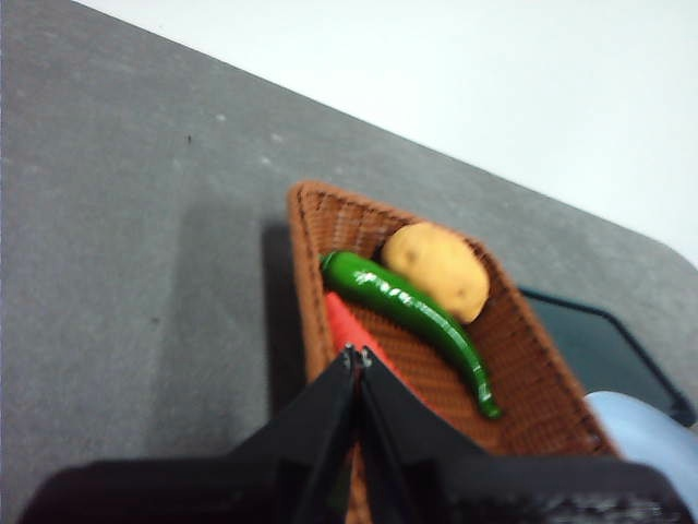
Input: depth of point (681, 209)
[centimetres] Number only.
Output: 103.6
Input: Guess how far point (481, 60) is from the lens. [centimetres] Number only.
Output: 76.6
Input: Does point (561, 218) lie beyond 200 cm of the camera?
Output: No
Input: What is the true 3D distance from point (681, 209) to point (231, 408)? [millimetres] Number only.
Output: 1085
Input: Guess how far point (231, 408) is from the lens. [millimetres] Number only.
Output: 268
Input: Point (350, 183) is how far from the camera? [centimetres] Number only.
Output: 57.5
